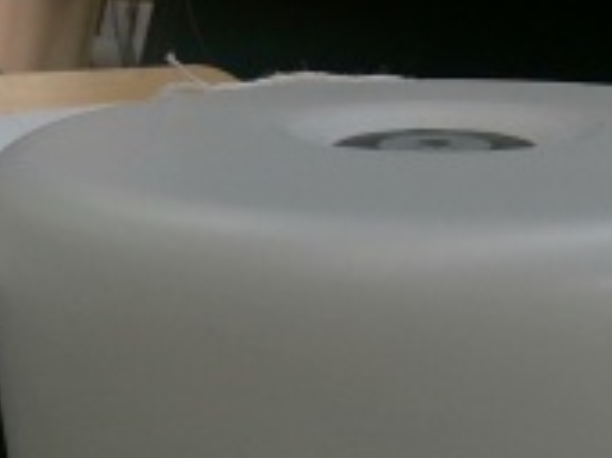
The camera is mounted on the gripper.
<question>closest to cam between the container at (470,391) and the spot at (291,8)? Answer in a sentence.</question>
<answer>In the comparison between the container at (470,391) and the spot at (291,8), the closer to the camera is the container at (470,391).</answer>
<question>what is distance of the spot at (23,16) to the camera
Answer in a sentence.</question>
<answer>Looking through the camera, the spot at (23,16) is about 75.1 in away.</answer>
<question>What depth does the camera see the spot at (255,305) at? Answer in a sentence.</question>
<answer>The camera sees the spot at (255,305) at a depth of 1.9 in.</answer>
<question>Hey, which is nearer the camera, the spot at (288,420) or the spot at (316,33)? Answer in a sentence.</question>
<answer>The nearer to the camera, of the spot at (288,420) and the spot at (316,33), is the spot at (288,420).</answer>
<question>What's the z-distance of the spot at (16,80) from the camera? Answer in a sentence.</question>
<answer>In this image, the depth of the spot at (16,80) is roughly 22.1 in.</answer>
